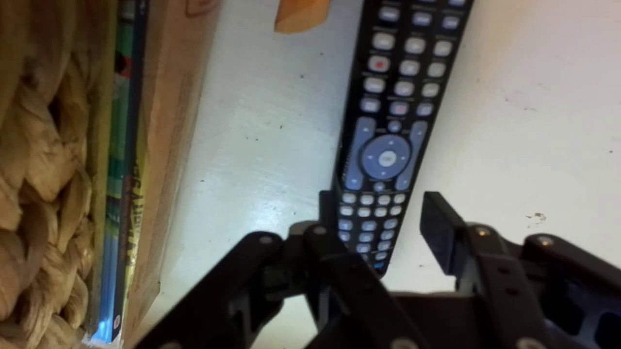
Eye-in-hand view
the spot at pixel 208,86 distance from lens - 200 millimeters
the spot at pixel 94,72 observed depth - 122 millimeters
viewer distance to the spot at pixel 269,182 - 228 millimeters
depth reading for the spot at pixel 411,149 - 174 millimeters
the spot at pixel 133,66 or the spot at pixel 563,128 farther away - the spot at pixel 563,128
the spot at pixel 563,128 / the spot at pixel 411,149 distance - 93 millimeters
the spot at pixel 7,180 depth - 96 millimeters
